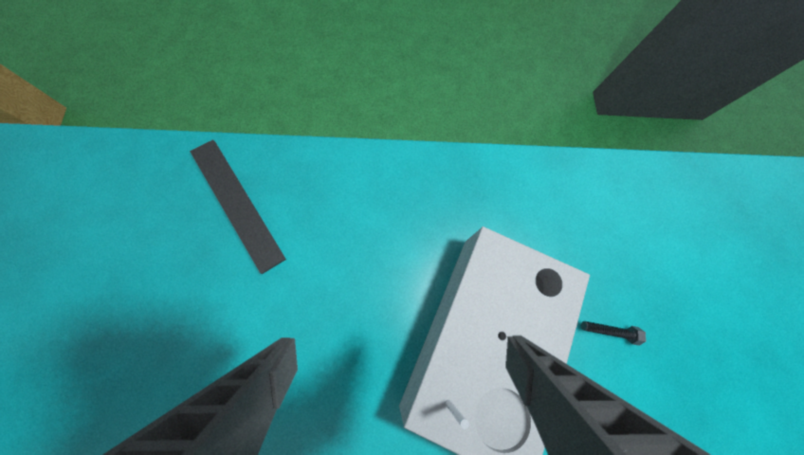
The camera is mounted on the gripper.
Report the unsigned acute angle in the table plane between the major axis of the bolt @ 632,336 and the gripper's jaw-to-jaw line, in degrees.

11

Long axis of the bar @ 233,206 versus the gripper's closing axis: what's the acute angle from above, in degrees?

56

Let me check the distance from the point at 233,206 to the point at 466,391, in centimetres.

22.0

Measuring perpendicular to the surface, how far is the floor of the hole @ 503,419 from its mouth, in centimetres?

0.5

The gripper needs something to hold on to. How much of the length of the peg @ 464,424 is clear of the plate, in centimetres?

3.7

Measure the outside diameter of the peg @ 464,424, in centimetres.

0.4

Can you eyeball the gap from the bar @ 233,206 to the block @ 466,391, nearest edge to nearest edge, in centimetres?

12.6

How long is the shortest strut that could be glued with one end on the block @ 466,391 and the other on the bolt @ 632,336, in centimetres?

2.7

